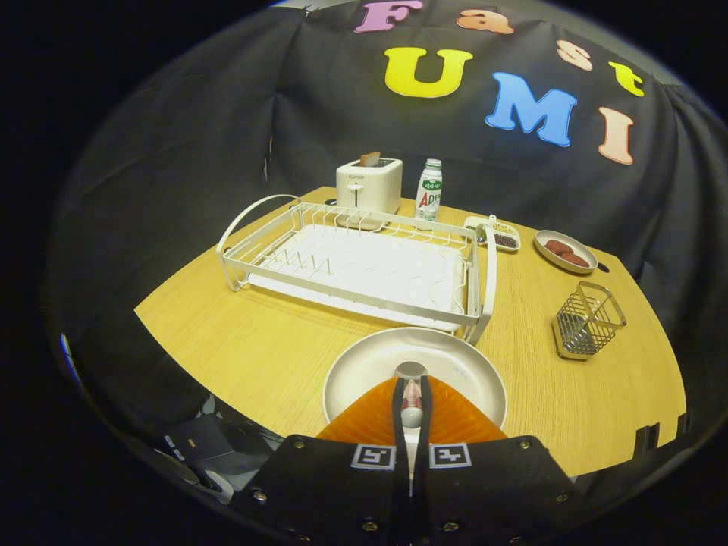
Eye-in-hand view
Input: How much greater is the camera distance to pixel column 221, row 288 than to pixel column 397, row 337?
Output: About 11.2 centimeters.
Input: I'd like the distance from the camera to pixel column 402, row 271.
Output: About 42.5 centimeters.
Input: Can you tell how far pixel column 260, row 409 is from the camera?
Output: About 22.3 centimeters.
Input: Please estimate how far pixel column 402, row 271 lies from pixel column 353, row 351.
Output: About 20.5 centimeters.
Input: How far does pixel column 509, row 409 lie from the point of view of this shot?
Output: About 20.1 centimeters.
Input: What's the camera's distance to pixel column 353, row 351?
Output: About 26.7 centimeters.
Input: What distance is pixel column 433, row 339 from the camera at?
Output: About 28.6 centimeters.
